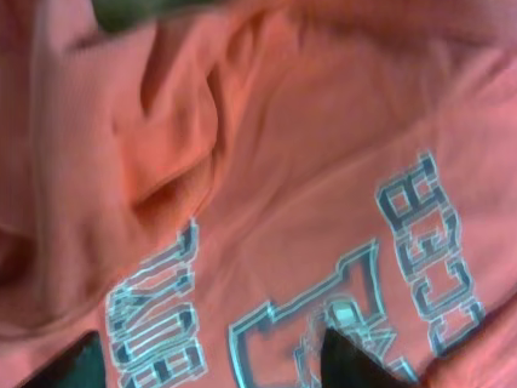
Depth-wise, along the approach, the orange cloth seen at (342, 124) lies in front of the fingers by 14 centimeters.
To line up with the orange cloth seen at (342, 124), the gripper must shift right.
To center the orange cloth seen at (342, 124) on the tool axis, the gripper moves 7 centimeters right and 2 centimeters up.
